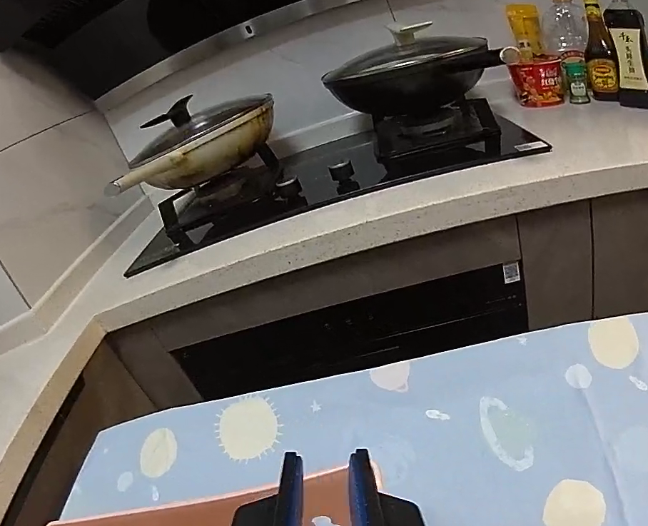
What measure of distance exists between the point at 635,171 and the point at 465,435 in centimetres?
46.7

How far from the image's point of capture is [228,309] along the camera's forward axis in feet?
2.174

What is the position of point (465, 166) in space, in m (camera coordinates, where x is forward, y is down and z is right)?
(0.636, -0.152, 0.210)

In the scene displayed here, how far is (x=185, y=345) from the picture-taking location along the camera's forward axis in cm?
70.5

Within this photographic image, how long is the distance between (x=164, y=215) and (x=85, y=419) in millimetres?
426

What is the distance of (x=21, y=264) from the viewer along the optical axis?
2.272 ft

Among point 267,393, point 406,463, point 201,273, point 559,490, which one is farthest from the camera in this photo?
point 201,273

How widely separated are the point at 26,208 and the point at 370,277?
67.8cm

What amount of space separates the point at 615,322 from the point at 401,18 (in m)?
0.894

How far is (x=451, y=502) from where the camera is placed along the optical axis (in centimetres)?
26.5

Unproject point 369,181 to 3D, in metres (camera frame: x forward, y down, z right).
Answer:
(0.707, -0.133, 0.072)

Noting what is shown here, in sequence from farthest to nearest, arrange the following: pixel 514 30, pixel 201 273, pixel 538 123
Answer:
pixel 514 30, pixel 538 123, pixel 201 273

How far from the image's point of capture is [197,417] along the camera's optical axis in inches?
16.03

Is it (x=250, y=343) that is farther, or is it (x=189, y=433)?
(x=250, y=343)

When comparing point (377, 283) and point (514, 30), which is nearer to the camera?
point (377, 283)

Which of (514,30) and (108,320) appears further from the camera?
(514,30)

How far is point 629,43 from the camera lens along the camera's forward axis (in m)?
0.658

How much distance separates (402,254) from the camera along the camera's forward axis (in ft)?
1.987

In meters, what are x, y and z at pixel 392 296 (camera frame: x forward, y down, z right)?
(0.642, 0.048, 0.099)

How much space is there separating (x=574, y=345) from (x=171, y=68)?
1.039 m

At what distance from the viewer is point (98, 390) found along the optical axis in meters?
0.628

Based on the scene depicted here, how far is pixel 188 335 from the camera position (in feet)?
2.271

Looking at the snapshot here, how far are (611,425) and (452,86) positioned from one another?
0.611 meters
